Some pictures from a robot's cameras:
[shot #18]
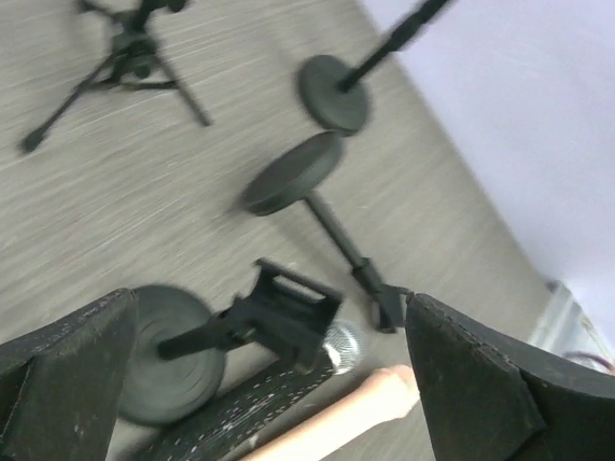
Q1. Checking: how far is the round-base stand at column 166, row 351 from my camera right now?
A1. 345 millimetres.

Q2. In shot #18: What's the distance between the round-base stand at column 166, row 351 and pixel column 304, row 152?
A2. 214 millimetres.

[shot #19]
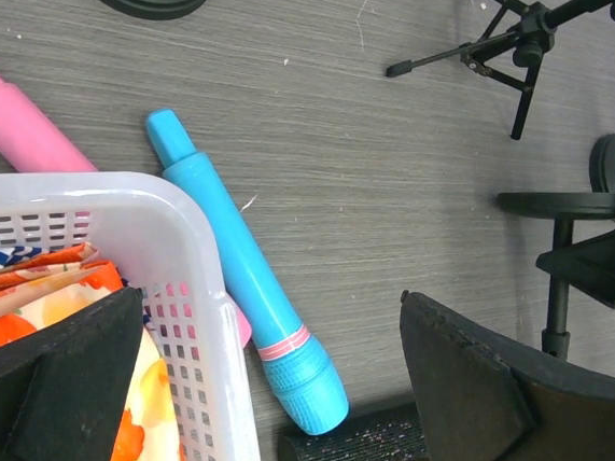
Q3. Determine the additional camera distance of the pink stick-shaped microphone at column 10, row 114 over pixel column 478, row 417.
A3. 145 millimetres.

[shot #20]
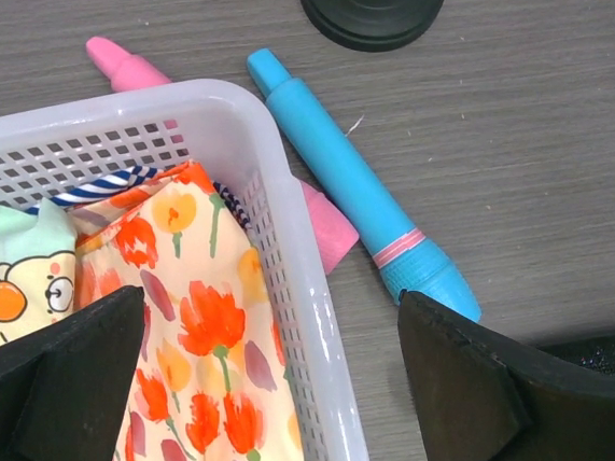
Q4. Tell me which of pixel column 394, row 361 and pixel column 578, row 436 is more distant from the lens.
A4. Pixel column 394, row 361.

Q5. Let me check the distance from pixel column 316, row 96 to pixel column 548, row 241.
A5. 198 millimetres.

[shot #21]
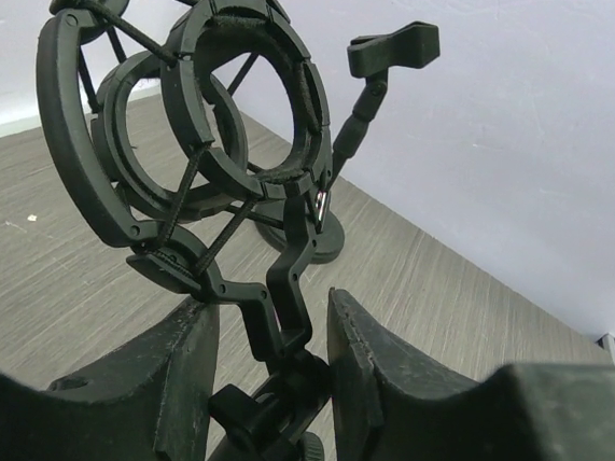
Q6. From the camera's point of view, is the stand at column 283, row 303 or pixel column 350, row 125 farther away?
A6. Pixel column 350, row 125.

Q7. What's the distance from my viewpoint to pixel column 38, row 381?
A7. 285 millimetres.

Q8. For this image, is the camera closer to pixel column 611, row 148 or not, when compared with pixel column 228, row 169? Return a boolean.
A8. False

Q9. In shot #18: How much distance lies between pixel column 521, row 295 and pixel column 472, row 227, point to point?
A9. 124 millimetres.

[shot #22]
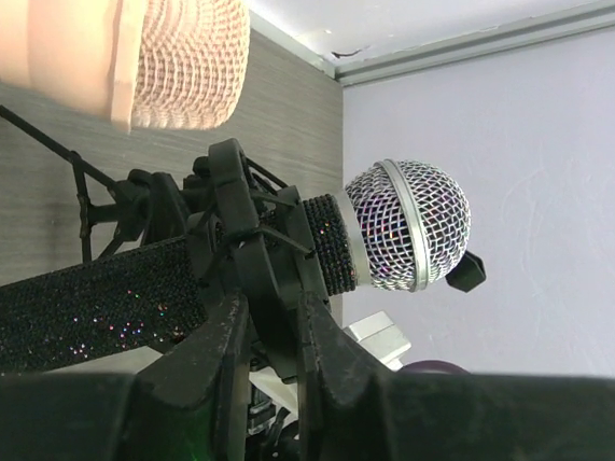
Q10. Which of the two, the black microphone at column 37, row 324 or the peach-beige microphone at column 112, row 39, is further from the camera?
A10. The black microphone.

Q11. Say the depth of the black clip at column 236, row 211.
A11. 159 millimetres.

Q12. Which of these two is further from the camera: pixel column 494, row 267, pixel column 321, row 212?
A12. Pixel column 494, row 267.

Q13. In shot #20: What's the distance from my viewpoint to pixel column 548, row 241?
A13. 343 millimetres.

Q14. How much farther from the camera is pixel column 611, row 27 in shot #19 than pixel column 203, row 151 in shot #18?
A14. 170 millimetres.

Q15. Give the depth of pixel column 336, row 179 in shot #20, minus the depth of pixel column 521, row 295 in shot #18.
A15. -375 millimetres.

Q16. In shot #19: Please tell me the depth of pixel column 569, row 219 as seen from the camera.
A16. 409 millimetres.

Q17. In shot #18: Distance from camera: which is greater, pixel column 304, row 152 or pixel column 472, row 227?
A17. Pixel column 472, row 227.

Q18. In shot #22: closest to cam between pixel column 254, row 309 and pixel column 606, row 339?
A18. Pixel column 254, row 309.

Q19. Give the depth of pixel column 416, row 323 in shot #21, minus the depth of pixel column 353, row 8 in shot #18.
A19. -177 millimetres.

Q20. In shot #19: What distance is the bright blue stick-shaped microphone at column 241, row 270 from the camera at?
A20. 292 millimetres.

